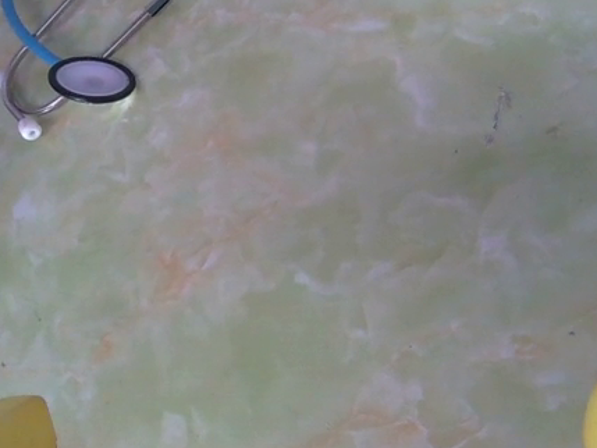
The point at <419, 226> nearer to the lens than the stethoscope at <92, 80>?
yes
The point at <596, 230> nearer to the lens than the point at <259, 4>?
yes
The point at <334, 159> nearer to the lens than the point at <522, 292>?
no
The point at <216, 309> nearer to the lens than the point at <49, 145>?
yes
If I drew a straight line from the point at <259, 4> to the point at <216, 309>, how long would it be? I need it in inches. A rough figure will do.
7 inches
